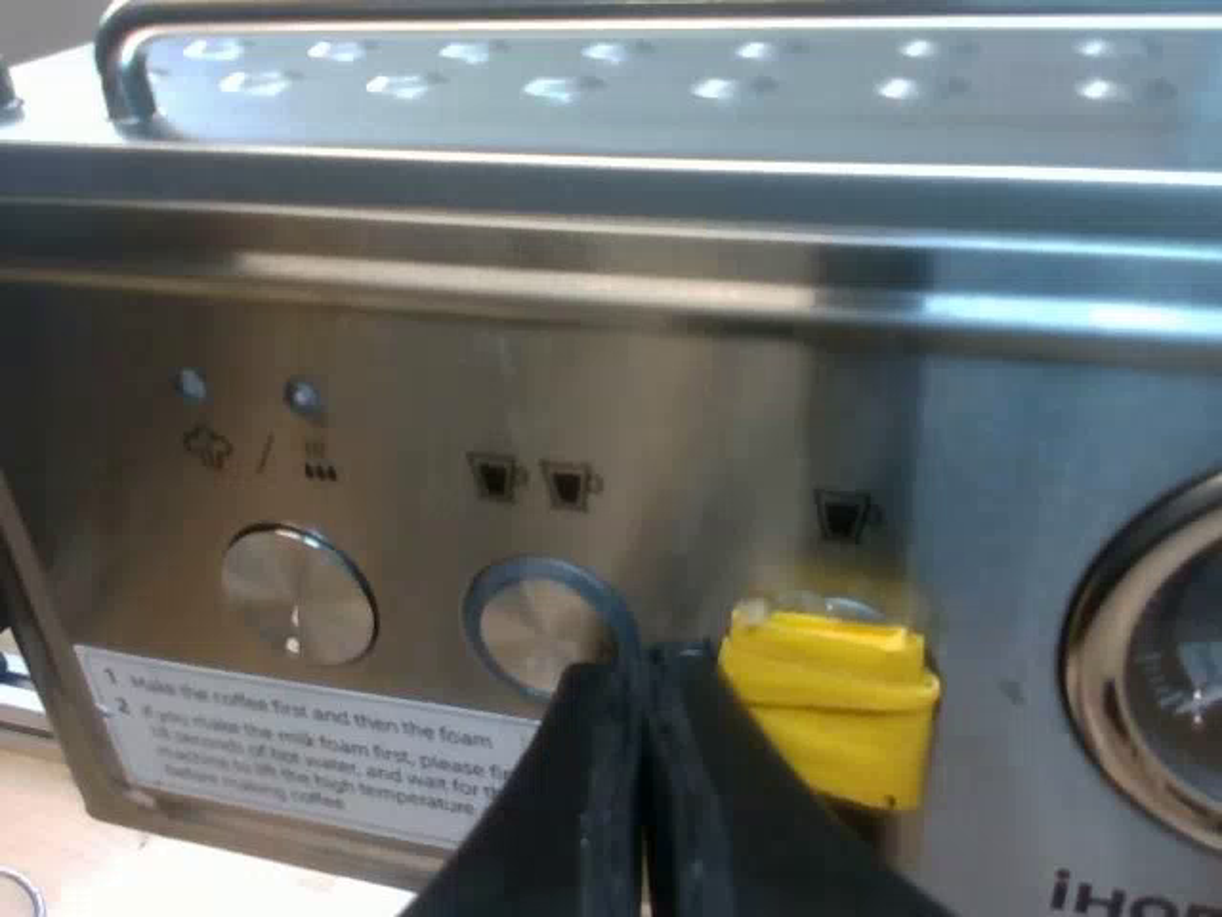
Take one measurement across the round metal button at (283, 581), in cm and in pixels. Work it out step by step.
True size ≈ 1.9 cm
Opposite edges: (232, 543), (369, 646)
Apparent size = sqrt((369 - 232)^2 + (646 - 543)^2) = 171 px
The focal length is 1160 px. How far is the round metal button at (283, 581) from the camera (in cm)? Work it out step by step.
Depth = focal length * true size / apparent size = 1160 * 1.9 / 171 = 12.9 cm
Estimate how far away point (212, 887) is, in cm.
45.0
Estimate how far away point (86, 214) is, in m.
0.118
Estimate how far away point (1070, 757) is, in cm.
11.9
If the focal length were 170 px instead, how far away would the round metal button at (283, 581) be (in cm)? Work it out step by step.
Depth = focal length * true size / apparent size = 170 * 1.9 / 171 = 1.9 cm
